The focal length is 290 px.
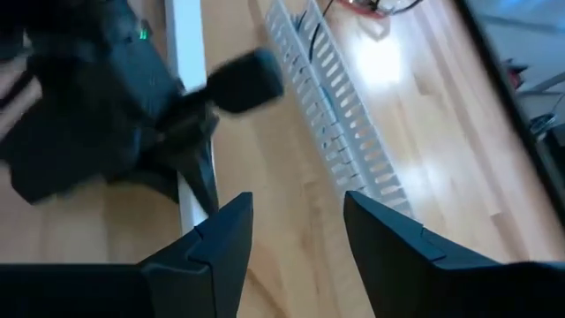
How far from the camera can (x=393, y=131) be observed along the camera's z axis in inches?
15.53

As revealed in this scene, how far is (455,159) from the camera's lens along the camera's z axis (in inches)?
16.99

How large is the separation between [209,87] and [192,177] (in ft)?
0.215

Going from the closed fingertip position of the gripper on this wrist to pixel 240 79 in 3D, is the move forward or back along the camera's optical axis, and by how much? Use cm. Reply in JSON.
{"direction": "forward", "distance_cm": 5.5}

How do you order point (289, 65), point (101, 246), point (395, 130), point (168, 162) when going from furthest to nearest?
point (395, 130), point (289, 65), point (101, 246), point (168, 162)

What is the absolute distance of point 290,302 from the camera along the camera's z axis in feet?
0.881

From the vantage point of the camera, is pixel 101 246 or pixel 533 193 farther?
pixel 533 193

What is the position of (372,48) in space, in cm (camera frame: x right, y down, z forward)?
(13.4, -16.7, 42.8)

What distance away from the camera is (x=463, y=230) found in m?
0.392

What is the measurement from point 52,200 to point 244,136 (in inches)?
6.72

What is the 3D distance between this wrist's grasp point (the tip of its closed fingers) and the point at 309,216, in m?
0.198

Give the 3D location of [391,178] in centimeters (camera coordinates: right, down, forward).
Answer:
(12.2, 2.2, 32.1)

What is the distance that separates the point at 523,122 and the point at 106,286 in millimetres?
675

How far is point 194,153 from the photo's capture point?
190 millimetres

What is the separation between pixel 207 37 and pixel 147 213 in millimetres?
200

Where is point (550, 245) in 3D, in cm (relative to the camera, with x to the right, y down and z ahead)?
(43.4, 13.9, 46.1)

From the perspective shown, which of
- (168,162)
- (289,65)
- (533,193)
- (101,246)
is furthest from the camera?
(533,193)

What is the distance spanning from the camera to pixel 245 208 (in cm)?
8.8

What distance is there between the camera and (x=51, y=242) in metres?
0.212

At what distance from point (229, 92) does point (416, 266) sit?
0.138 meters

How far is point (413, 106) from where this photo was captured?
42.8 centimetres

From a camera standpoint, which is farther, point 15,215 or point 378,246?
point 15,215

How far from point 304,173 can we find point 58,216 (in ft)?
0.725

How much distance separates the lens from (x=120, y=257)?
0.227 metres

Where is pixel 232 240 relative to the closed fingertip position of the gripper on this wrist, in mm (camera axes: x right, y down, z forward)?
(-23, 1, -39)

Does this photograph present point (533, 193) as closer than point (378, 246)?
No

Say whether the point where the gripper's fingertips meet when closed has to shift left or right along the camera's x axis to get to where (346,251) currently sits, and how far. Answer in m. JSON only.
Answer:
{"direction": "right", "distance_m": 0.057}
